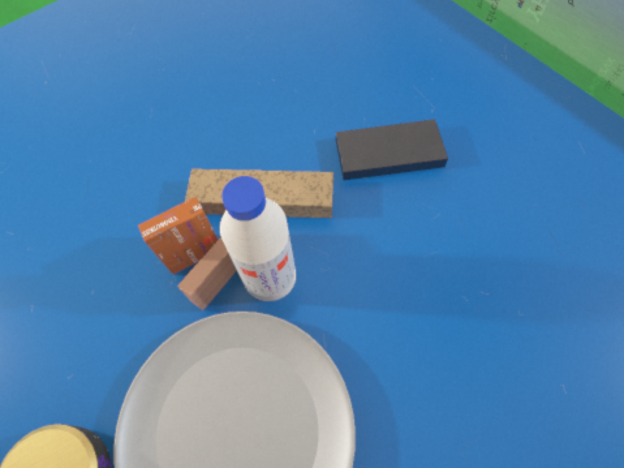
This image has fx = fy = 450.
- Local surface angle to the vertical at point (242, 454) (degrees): 90
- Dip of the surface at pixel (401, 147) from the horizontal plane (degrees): 0
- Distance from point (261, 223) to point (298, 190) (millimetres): 148
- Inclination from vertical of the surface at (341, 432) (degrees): 63
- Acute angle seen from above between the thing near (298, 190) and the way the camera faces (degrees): 83
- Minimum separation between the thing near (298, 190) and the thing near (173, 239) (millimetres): 24
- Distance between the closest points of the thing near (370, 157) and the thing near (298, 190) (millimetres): 12
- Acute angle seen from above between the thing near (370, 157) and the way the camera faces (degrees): 87
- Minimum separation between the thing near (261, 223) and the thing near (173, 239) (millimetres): 33
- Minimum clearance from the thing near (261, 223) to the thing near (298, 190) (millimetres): 41
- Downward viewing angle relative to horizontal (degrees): 64
